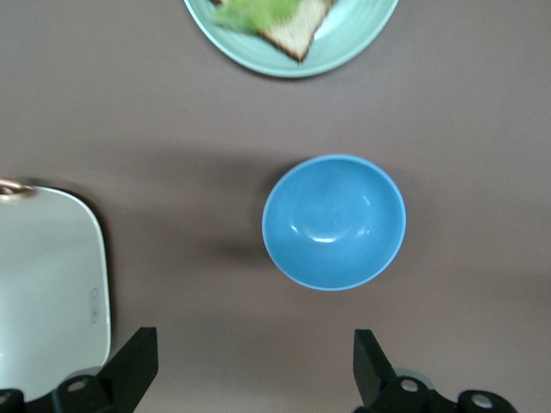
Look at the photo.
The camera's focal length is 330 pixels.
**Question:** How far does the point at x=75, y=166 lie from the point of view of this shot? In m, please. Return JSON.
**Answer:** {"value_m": 0.349}

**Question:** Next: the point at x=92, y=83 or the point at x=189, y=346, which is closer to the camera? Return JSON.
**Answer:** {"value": "point at x=92, y=83"}

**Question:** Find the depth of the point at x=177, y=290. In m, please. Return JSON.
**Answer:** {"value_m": 0.392}

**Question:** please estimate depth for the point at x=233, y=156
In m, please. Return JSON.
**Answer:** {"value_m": 0.346}

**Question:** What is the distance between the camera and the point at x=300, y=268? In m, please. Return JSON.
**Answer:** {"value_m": 0.339}

